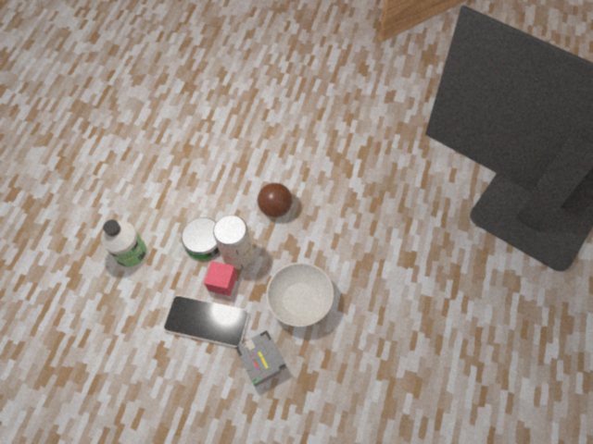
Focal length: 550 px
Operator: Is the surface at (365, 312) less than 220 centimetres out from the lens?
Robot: Yep.
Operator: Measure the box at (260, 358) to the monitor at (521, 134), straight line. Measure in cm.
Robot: About 62.4 centimetres.
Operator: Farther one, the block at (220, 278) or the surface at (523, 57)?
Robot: The block at (220, 278).
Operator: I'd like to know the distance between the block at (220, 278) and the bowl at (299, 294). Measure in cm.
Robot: About 15.9 centimetres.
